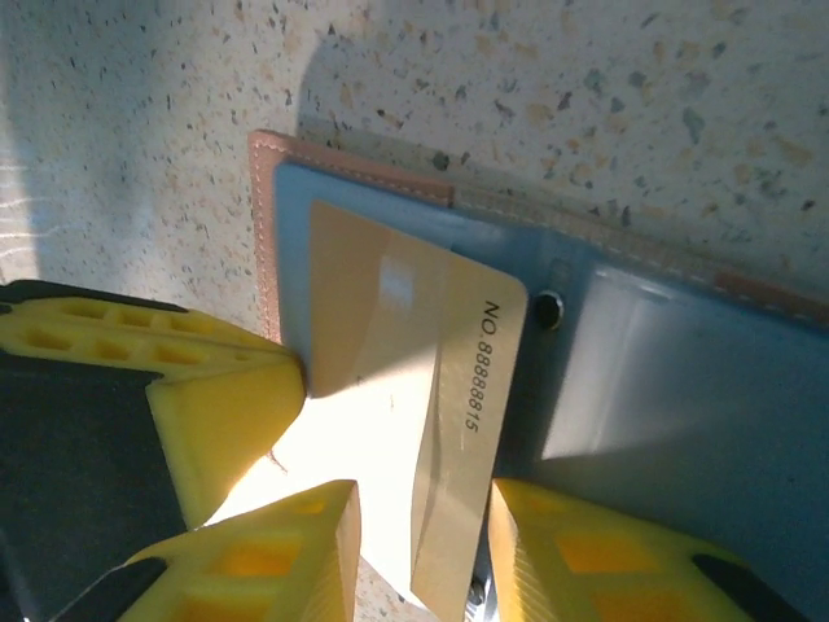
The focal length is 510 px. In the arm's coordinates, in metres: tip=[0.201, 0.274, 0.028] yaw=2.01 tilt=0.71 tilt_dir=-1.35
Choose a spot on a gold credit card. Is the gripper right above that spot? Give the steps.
Gold credit card: at (416, 324)
Spot straight below the gripper: (451, 482)
Offset right in the image ~ -0.009 m
Offset up in the image ~ 0.031 m
Image right, in the arm's axes = (cos(yaw), sin(yaw)) = (cos(2.01), sin(2.01)) = (-0.425, 0.905)
Image up, in the arm's axes = (-sin(yaw), cos(yaw)) = (-0.905, -0.425)
Move = offset right * image right + offset up * image up = -0.009 * (-0.425, 0.905) + 0.031 * (-0.905, -0.425) = (-0.024, -0.021) m
Target = tip + move = (0.201, 0.274) + (-0.024, -0.021) = (0.177, 0.253) m
Length of the move = sqrt((-0.024)**2 + (-0.021)**2) = 0.032 m
Lined up (within 0.02 m)? 0.032 >= 0.02, so no
